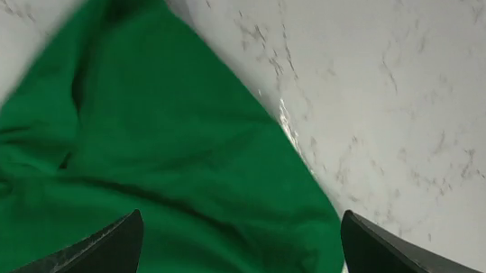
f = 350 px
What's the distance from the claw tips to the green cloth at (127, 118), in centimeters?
That's about 13.9cm.

